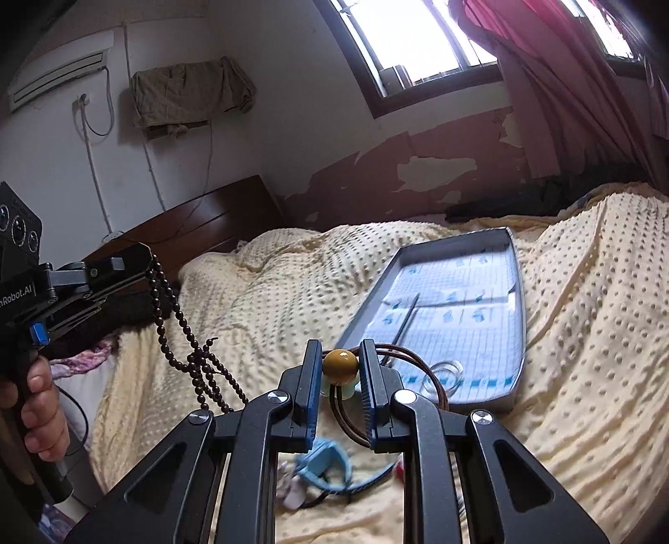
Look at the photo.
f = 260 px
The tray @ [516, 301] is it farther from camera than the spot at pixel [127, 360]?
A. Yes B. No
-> B.
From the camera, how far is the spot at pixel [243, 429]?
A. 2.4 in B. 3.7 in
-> A.
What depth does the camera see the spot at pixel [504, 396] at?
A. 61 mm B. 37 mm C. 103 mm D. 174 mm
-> D.
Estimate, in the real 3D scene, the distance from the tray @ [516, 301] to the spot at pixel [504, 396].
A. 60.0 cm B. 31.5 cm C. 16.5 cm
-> C.
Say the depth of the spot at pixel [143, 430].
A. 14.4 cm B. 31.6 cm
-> B.
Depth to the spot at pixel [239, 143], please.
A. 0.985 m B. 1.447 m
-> B.
